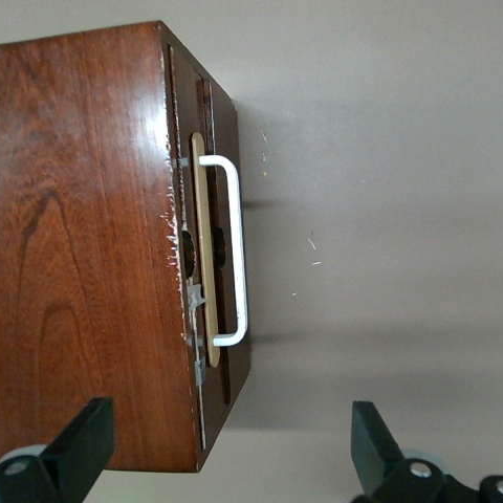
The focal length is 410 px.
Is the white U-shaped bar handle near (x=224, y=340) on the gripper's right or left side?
Left
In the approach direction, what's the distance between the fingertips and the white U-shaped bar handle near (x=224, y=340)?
7.4 in
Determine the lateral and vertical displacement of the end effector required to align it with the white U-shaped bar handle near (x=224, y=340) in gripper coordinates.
0.8 in to the left, 1.1 in down
